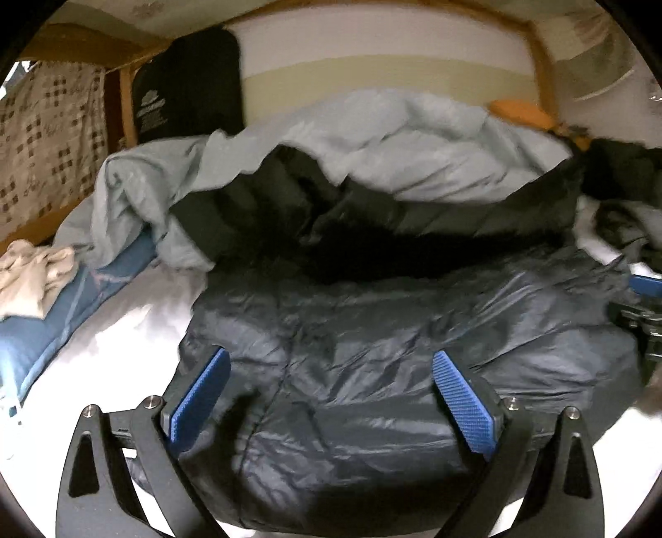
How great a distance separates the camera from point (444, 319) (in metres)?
0.193

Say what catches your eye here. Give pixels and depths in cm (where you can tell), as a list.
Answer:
- blue pillow (61, 315)
- dark grey shiny puffer jacket (393, 351): 16.9 cm
- light grey duvet (372, 137): 48.4 cm
- beige cloth (32, 273)
- black fur-trimmed hood (372, 252): 25.7 cm
- white bed sheet (136, 326): 26.8 cm

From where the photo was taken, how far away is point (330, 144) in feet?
1.581

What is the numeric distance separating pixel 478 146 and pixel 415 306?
1.573 feet

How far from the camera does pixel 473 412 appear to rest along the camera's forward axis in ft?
0.230

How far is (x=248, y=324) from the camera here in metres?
0.210

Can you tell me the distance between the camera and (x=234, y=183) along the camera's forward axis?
0.337 m

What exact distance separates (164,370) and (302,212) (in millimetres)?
200

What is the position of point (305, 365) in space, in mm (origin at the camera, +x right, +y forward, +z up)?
(-16, 168, -62)

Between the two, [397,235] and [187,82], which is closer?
[397,235]

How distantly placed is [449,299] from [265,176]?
210 mm

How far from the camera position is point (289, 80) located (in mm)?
746

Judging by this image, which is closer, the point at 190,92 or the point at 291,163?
the point at 291,163

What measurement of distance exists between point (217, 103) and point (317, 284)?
897 millimetres

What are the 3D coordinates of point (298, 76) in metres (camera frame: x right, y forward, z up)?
(-0.117, 0.740, 0.757)

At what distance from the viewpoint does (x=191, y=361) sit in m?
0.180

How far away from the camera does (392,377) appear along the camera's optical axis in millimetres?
149
